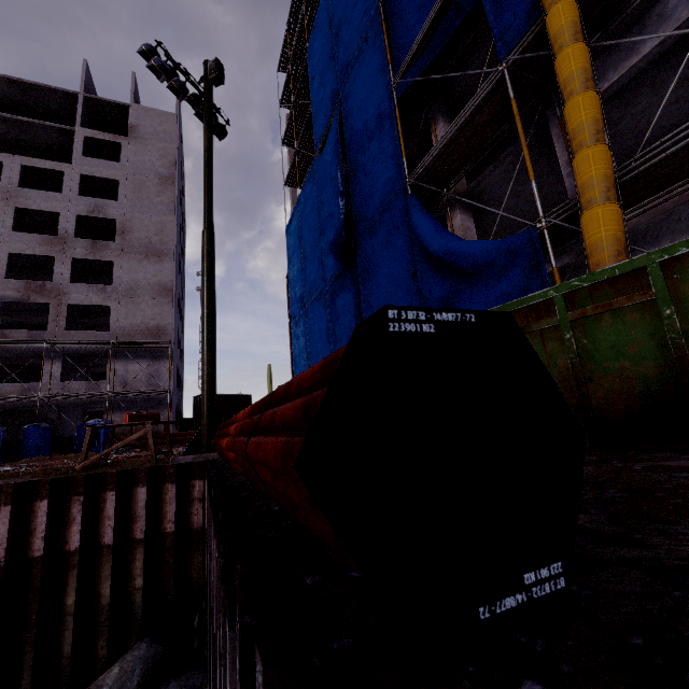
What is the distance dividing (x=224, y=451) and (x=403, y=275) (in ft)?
27.6

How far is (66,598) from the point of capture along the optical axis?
5820mm

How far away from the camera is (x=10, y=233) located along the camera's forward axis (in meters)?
27.0

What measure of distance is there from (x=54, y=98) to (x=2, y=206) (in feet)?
41.9

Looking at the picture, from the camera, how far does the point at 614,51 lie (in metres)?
7.35

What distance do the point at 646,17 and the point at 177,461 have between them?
13.0 meters

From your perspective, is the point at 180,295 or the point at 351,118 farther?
the point at 180,295

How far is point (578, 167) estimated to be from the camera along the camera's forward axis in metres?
4.98

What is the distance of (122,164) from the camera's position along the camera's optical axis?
31547 mm

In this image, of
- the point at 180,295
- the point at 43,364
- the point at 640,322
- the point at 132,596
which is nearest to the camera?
the point at 640,322

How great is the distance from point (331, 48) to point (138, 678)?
2419cm

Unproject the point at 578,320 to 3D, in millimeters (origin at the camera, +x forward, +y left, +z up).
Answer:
(3543, -2408, 249)

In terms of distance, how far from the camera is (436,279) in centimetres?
980

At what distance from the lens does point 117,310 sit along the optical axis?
28.5 m

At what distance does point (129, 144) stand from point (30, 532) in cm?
3729

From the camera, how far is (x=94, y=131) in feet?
103

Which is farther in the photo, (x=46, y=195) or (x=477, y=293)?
(x=46, y=195)

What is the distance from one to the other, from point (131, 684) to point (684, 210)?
1206 cm

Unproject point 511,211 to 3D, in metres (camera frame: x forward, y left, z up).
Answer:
(12.69, -6.17, 4.90)

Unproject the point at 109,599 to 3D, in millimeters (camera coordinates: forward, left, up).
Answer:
(6000, 4097, -4434)

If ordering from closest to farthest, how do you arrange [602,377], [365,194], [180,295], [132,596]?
1. [602,377]
2. [132,596]
3. [365,194]
4. [180,295]

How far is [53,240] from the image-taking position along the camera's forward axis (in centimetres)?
2797

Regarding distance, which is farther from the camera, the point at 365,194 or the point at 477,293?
the point at 365,194
